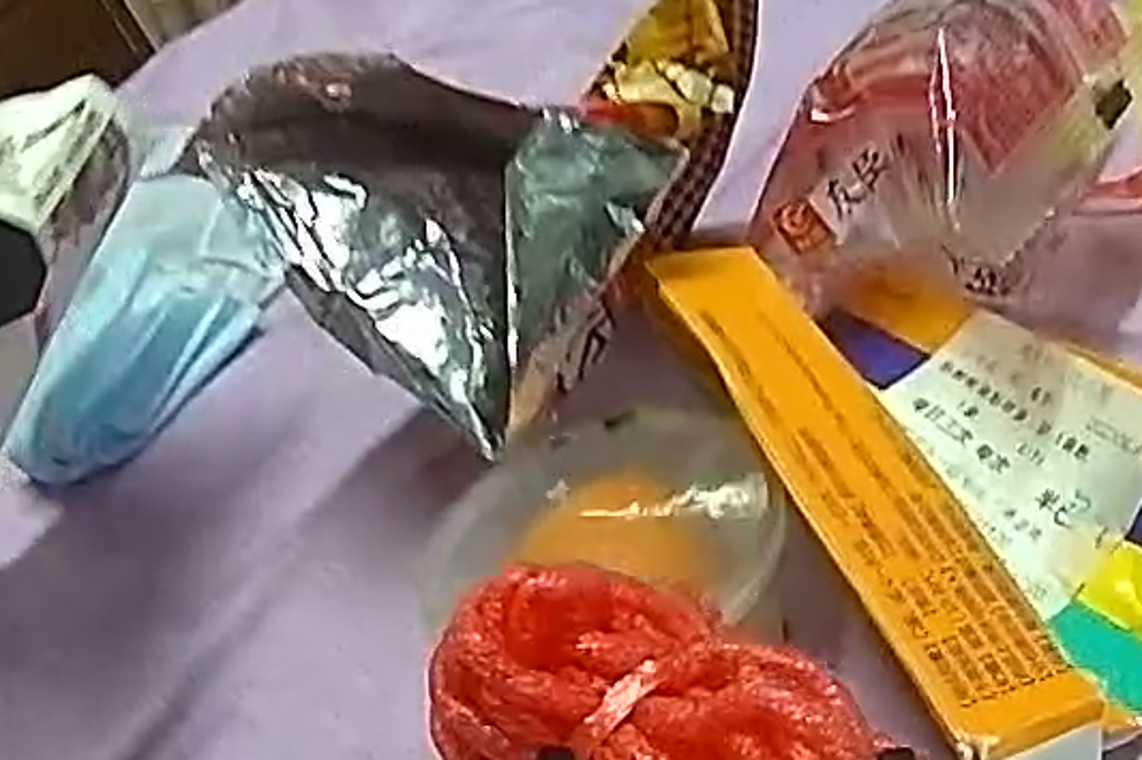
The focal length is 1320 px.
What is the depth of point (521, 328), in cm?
20.9
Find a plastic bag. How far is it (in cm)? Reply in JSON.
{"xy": [980, 97], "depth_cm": 20.6}
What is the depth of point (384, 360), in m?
0.217
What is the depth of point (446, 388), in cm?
21.2
